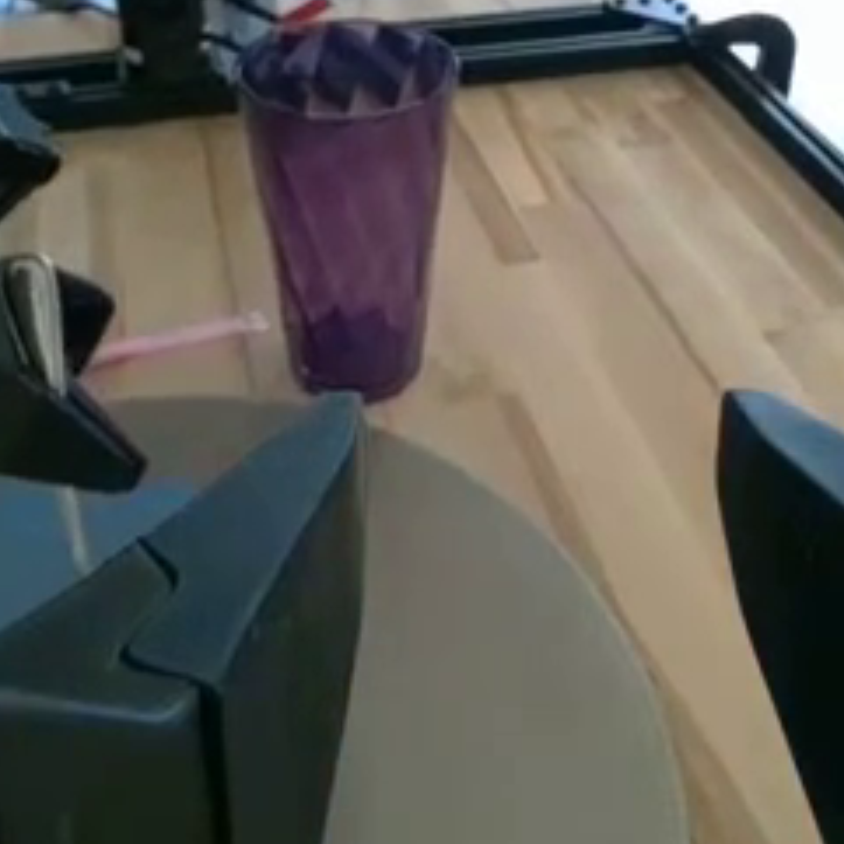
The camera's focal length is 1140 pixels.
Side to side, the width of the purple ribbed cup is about 0.074 meters.
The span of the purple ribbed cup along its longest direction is 0.165 meters.
